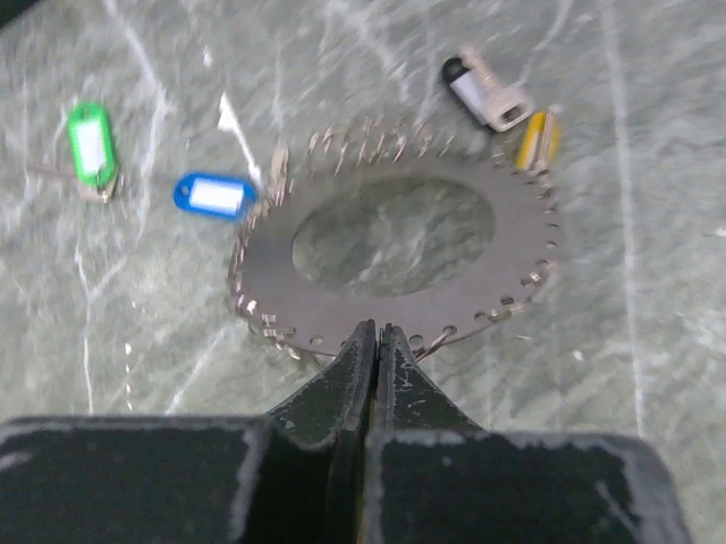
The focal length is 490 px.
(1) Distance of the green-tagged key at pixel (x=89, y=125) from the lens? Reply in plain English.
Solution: The green-tagged key at pixel (x=89, y=125) sits about 26.9 centimeters away.
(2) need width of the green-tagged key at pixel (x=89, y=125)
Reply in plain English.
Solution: Close to 2.3 centimeters.
